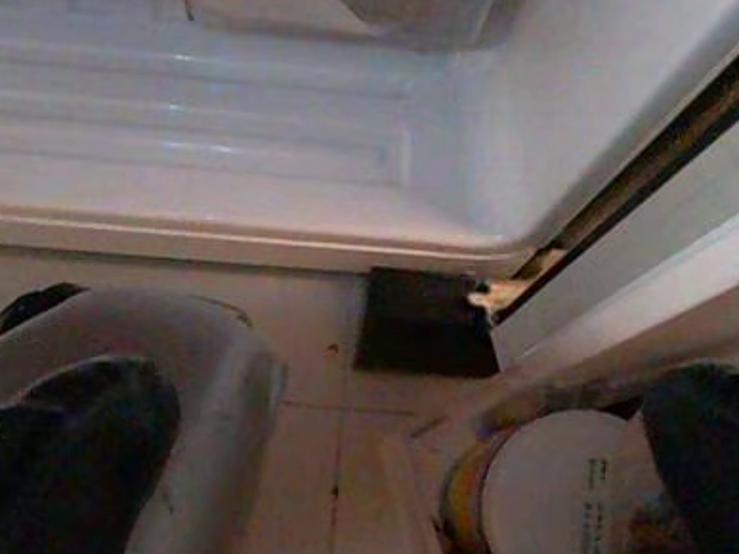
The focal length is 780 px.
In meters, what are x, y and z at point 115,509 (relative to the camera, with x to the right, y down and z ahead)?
(-0.028, 0.026, 0.083)

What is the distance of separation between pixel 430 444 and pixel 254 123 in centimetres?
21.4

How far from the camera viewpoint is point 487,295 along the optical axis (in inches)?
18.39

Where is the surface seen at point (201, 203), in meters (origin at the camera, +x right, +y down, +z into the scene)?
(-0.097, -0.042, 0.447)

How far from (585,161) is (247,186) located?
199 millimetres

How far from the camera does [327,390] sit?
0.466 m

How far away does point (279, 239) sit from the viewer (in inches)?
17.75

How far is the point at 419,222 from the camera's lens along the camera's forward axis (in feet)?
1.446

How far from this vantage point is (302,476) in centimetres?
45.9

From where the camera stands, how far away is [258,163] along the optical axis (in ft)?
1.476

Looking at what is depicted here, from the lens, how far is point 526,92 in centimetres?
39.3

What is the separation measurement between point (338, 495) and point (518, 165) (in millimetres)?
219

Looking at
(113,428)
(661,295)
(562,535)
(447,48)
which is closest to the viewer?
(113,428)

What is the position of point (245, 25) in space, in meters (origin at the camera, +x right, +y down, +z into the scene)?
(-0.065, -0.131, 0.410)

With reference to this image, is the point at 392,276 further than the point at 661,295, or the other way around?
the point at 392,276

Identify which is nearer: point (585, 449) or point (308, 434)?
point (585, 449)

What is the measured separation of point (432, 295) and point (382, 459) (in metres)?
0.104

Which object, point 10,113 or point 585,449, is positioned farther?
point 10,113

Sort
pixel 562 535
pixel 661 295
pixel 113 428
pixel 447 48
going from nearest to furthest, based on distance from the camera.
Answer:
pixel 113 428, pixel 661 295, pixel 562 535, pixel 447 48

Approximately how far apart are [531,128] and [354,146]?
0.107m

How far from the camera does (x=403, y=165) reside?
447 millimetres

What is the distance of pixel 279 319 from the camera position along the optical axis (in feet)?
1.535

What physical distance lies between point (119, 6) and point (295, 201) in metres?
0.138
